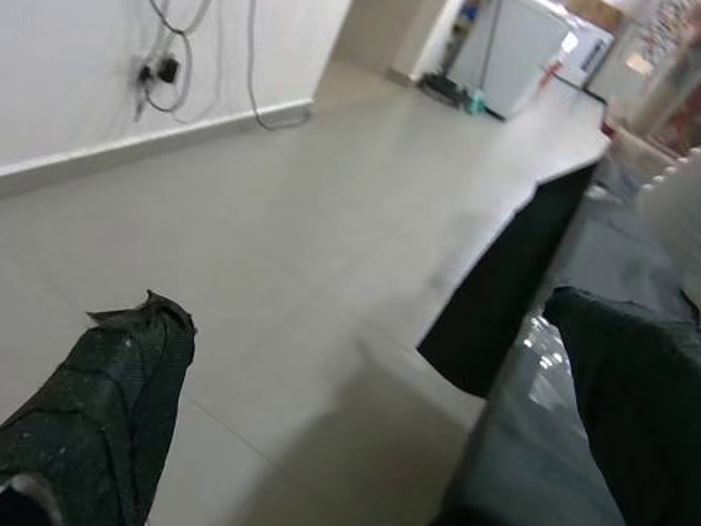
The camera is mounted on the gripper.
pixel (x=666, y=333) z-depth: 7.8 cm
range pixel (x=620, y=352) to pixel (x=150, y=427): 7.0 cm
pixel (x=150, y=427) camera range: 7.9 cm
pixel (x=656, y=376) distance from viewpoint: 7.7 cm
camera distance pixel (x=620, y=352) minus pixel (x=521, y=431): -21.0 cm
